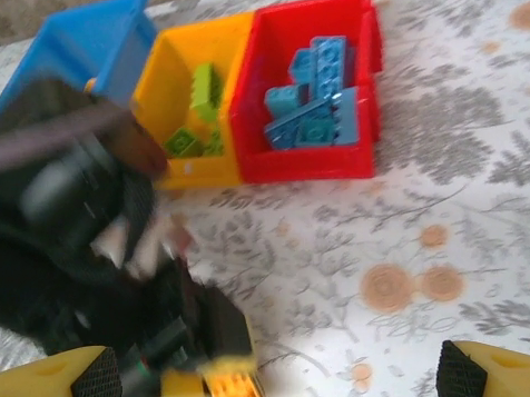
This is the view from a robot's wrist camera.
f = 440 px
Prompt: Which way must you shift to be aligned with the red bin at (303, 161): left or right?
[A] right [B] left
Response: A

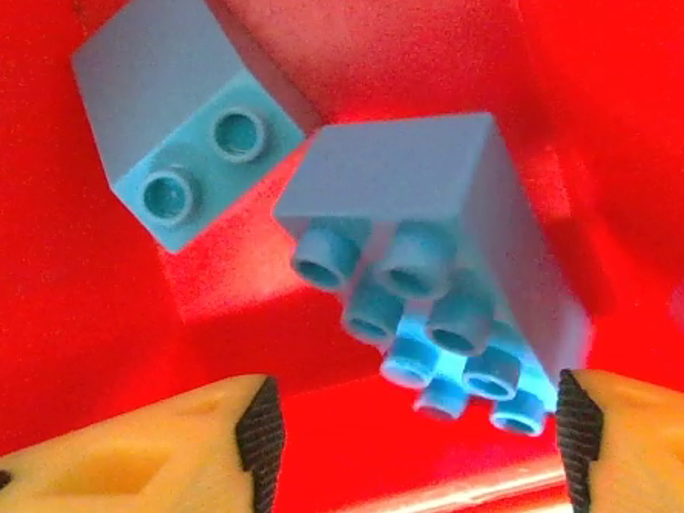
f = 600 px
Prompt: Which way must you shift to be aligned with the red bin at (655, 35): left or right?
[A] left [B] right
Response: B

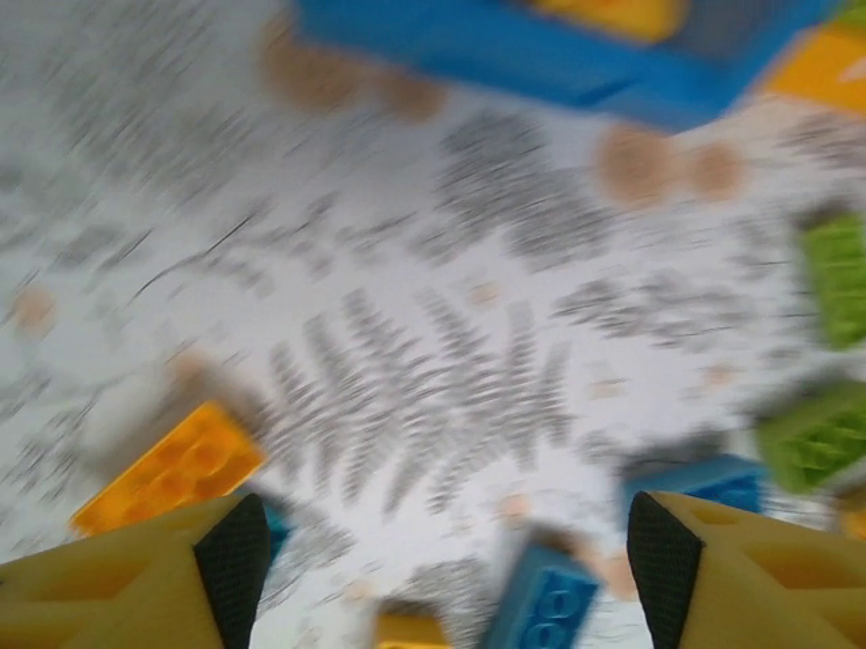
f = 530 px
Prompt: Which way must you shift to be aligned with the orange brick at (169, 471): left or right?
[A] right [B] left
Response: B

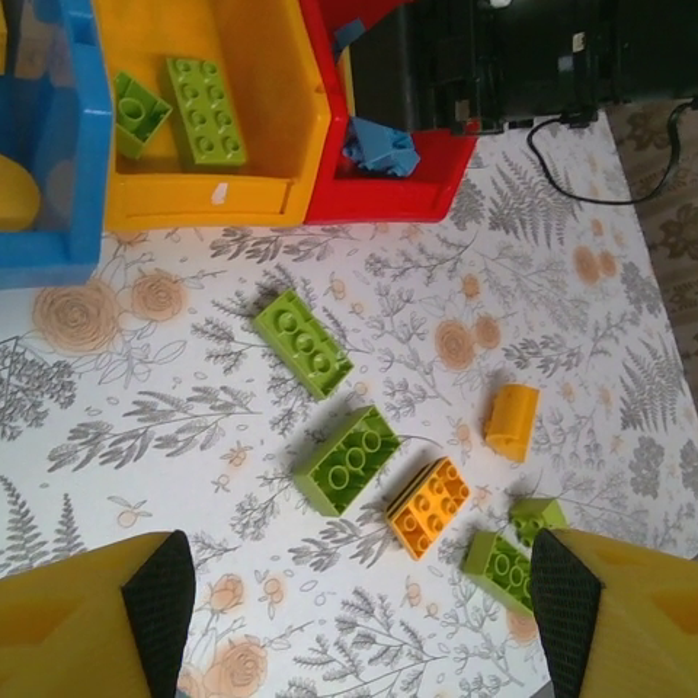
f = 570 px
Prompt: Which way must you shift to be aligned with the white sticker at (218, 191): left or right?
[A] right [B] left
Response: B

